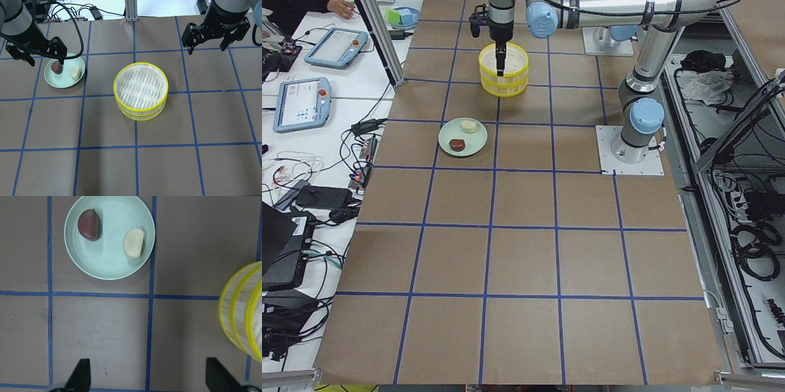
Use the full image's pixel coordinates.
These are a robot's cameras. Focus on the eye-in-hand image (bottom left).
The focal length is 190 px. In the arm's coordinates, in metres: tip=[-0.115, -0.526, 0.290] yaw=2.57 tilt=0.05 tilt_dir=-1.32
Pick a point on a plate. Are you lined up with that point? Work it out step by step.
Plate: at (106, 265)
Spot straight below the gripper: (141, 309)
Offset right in the picture ~ -0.079 m
Offset up in the picture ~ 0.105 m
Picture right, in the arm's axes = (cos(yaw), sin(yaw)) = (cos(2.57), sin(2.57)) = (-0.841, 0.541)
Picture up, in the arm's axes = (-sin(yaw), cos(yaw)) = (-0.541, -0.841)
Move = offset right * picture right + offset up * picture up = -0.079 * (-0.841, 0.541) + 0.105 * (-0.541, -0.841) = (0.010, -0.131) m
New position = tip + move = (-0.115, -0.526) + (0.010, -0.131) = (-0.105, -0.657) m
Length of the move = sqrt(0.010**2 + (-0.131)**2) = 0.131 m
Lined up (within 0.02 m)? 0.131 >= 0.02, so no
